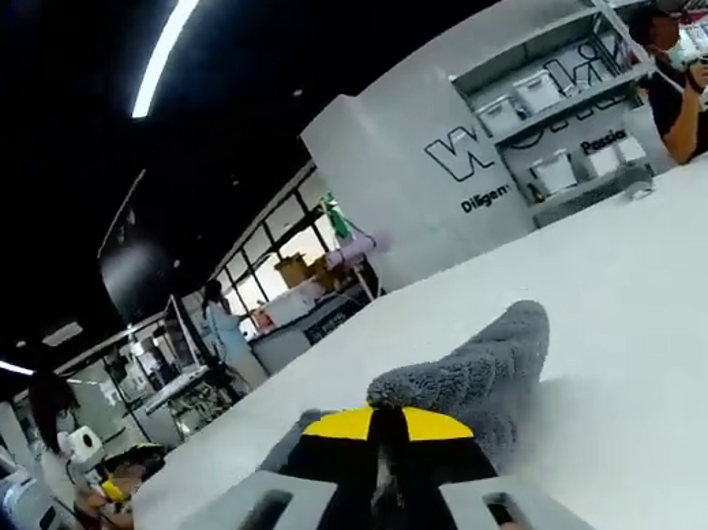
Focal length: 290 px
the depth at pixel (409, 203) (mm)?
roughly 2768 mm
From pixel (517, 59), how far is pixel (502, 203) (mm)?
roughly 1334 mm
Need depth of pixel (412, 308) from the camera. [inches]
roughly 30 in
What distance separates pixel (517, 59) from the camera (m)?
roughly 1.58 m
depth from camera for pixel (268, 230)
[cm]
roughly 496 cm
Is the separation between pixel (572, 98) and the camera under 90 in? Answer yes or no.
yes
